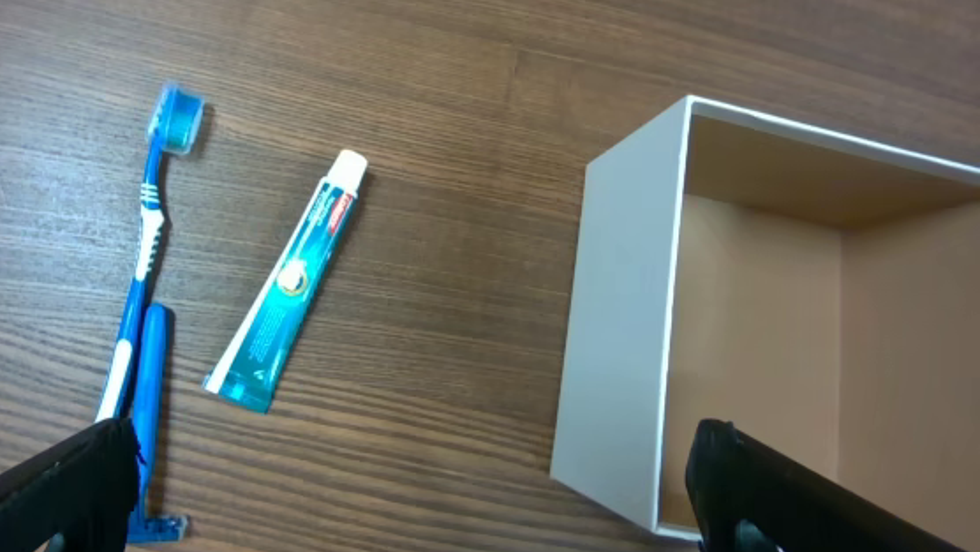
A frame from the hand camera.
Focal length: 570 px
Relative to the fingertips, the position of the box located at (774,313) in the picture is higher.
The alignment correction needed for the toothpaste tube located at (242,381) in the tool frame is 8.8 cm left and 11.8 cm down.
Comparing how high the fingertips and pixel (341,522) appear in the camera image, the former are higher.
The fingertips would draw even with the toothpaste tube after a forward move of 16.0 cm.
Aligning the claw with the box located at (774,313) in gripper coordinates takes 22.3 cm right and 12.1 cm down.
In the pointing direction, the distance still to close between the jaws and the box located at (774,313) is 22.9 cm.
